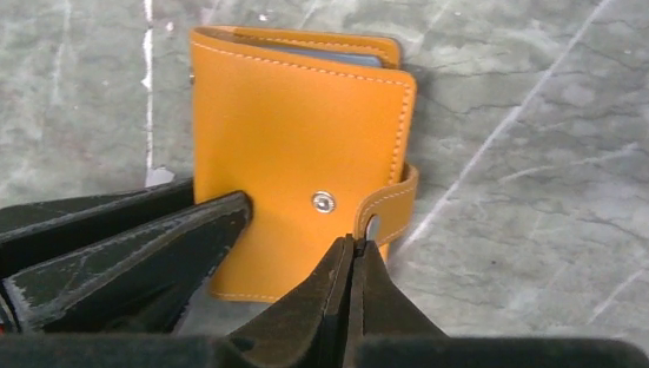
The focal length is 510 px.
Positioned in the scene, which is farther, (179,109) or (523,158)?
(179,109)

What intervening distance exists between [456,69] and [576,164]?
0.176ft

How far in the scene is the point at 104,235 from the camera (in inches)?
7.27

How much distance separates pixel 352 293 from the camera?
9.9 centimetres

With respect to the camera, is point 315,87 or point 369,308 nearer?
point 369,308

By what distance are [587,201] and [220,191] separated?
13.5 centimetres

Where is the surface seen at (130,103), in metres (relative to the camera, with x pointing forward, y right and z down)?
(0.210, -0.076, -0.032)

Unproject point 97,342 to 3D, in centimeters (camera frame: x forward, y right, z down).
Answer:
(3.5, -1.5, 1.0)

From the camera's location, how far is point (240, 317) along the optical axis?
0.803ft

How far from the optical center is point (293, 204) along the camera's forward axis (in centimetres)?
19.1

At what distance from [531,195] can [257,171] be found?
3.94 inches

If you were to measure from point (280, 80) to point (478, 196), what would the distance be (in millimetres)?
82

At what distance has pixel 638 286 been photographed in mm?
182

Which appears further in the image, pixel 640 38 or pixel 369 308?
pixel 640 38

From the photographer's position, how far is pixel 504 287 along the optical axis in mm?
198

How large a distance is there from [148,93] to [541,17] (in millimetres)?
146

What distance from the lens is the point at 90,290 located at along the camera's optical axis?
15.0cm

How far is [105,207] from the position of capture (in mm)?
184

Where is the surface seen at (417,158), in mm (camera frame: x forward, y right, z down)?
(186, 34, -9)

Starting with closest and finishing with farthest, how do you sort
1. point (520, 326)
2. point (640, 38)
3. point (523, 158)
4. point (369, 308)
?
point (369, 308)
point (640, 38)
point (523, 158)
point (520, 326)

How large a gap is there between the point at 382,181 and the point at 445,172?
0.088 ft

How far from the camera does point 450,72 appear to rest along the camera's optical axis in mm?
169

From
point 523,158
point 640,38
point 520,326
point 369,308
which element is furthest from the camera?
point 520,326
